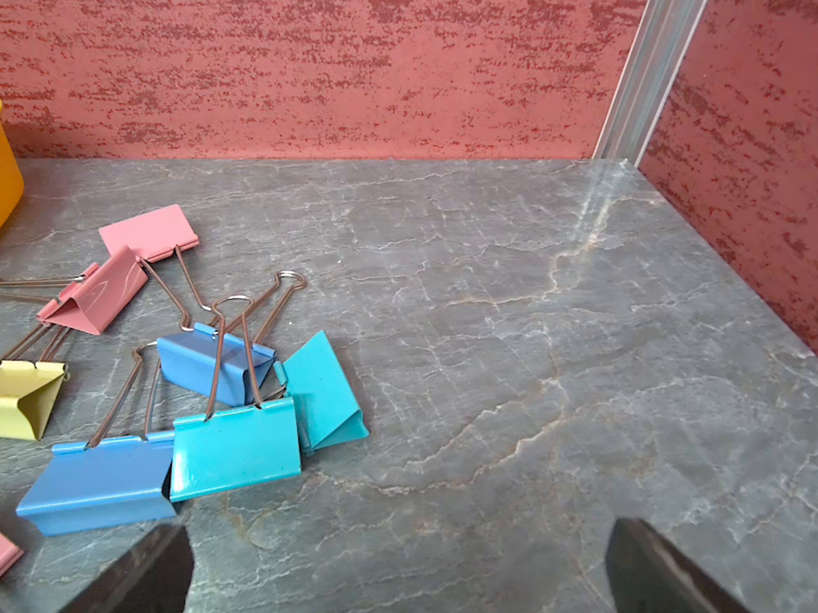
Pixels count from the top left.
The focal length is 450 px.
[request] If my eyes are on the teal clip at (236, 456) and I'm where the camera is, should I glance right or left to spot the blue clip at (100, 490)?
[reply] left
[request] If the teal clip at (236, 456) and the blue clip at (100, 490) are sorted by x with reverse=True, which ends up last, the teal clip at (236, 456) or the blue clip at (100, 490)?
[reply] the blue clip
